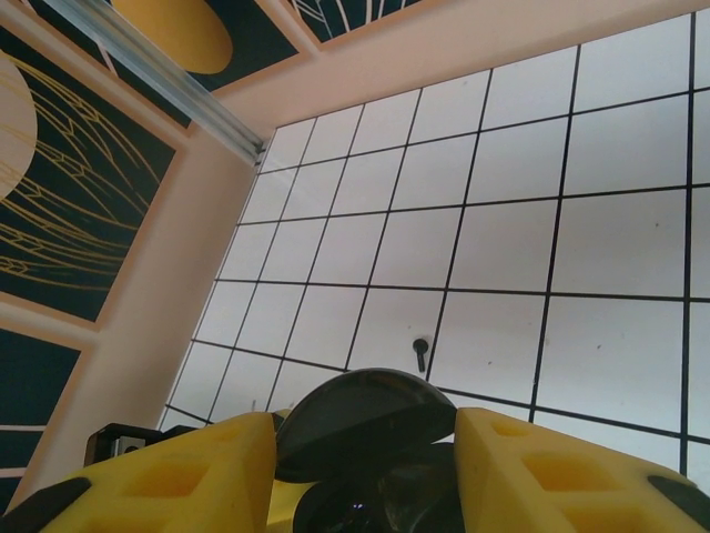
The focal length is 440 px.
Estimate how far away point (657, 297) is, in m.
0.34
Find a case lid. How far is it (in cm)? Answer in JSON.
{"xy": [366, 416], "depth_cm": 9.2}
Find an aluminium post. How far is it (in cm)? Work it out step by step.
Location: (166, 78)
Edge pixels: (149, 85), (170, 58)
Size in pixels = √((170 − 149)² + (85 − 58)²) = 34 px
True size ≈ 5.5 cm
Distance = focal length × true size / size in pixels = 440 × 5.5 / 34 = 71.2 cm
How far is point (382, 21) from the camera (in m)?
0.54
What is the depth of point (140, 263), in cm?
68.7
